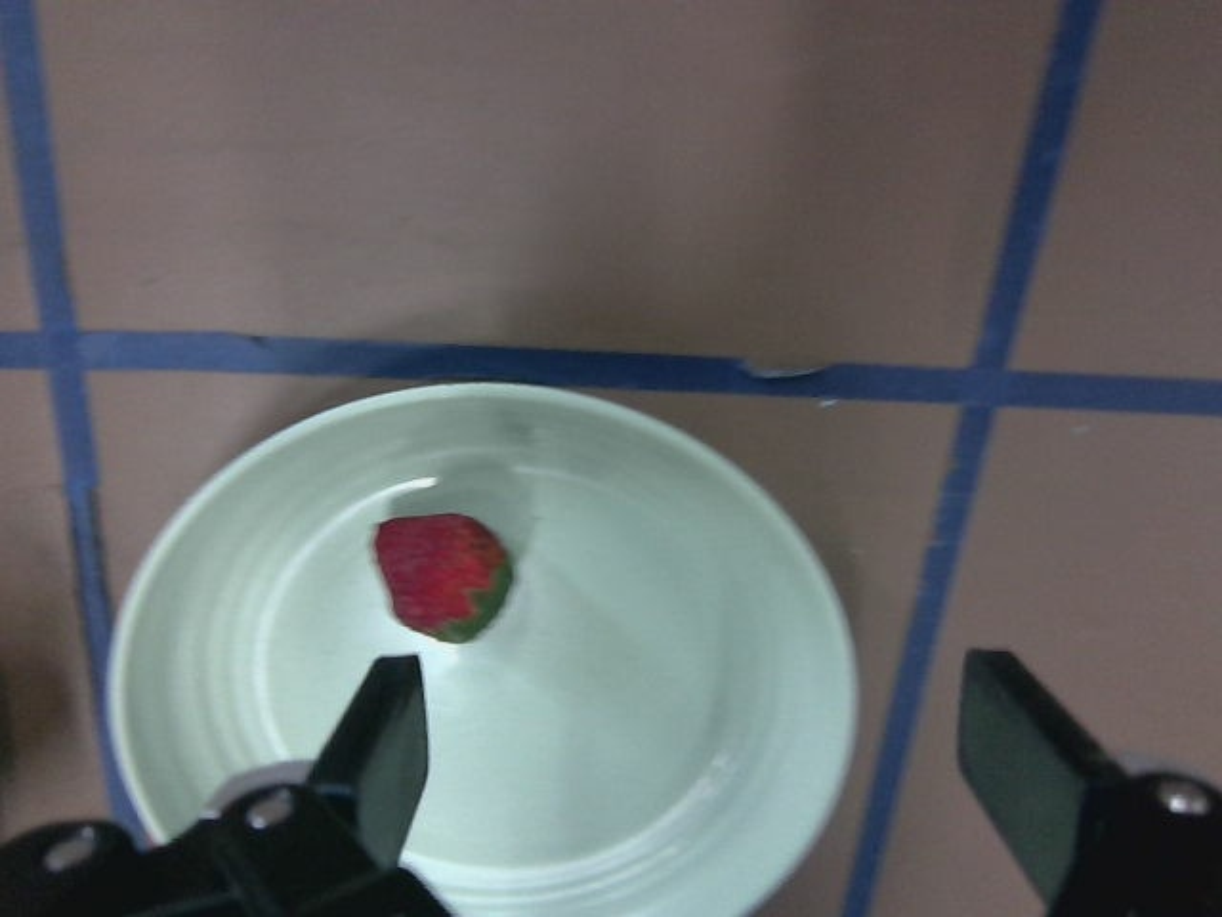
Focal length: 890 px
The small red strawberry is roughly 31 millimetres across.
